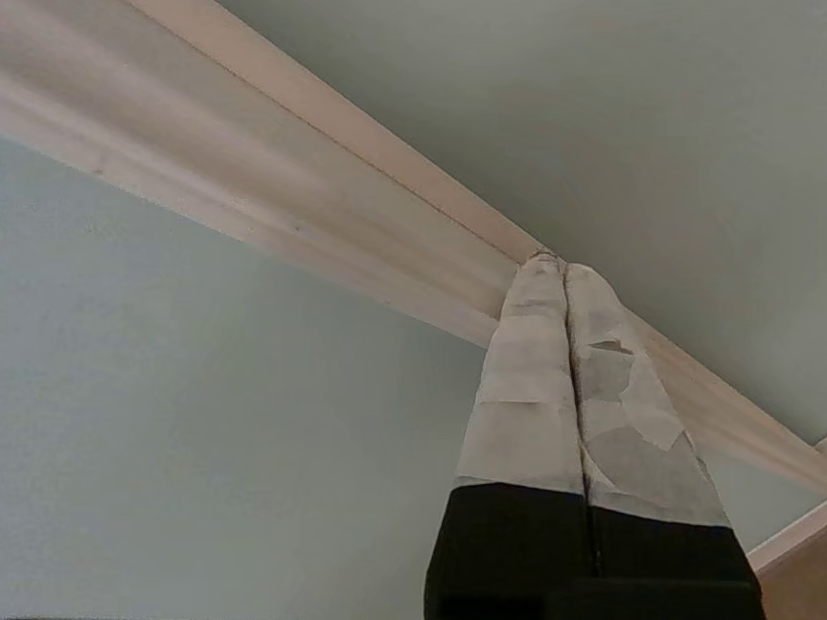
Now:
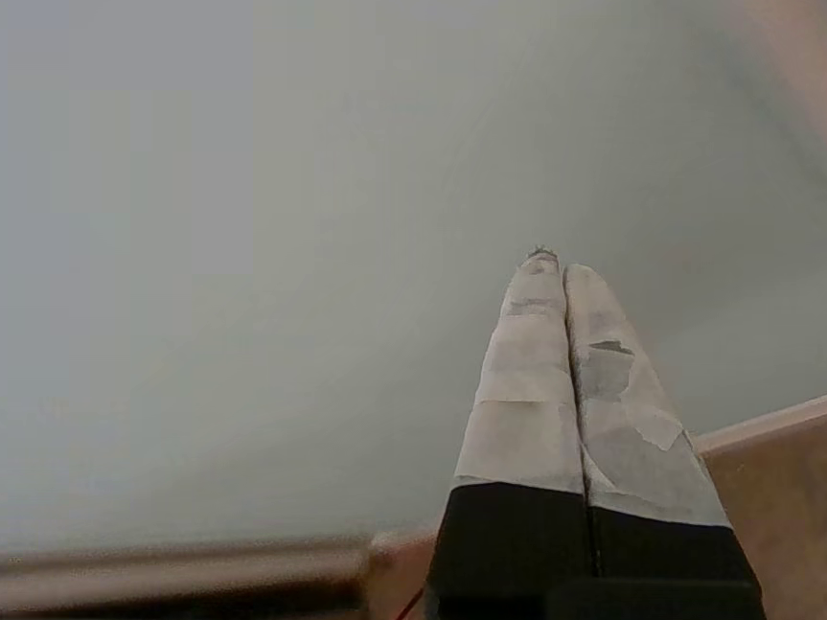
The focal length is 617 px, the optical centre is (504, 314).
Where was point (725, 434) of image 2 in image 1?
out of view
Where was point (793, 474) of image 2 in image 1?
out of view
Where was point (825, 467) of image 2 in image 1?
out of view
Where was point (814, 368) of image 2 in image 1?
out of view
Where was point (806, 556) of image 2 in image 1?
out of view
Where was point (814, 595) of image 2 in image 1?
out of view
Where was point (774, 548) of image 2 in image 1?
out of view
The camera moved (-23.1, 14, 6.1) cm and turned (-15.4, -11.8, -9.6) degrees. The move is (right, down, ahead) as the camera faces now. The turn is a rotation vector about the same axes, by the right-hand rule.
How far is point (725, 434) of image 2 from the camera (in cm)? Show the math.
In image 1: out of view, so can't triangulate
Depth by eye ~ 73.6 cm
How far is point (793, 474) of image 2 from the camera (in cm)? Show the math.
In image 1: out of view, so can't triangulate
Depth by eye ~ 74.7 cm
